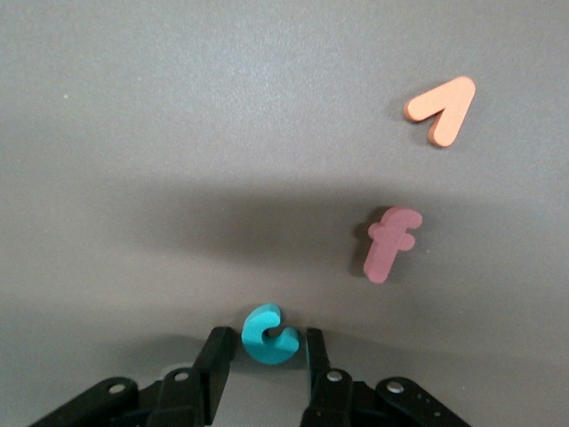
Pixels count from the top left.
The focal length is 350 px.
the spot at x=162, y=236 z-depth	146 millimetres
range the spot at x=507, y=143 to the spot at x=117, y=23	159 millimetres
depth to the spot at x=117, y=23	129 millimetres
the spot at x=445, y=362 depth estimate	158 millimetres
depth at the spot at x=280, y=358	150 millimetres
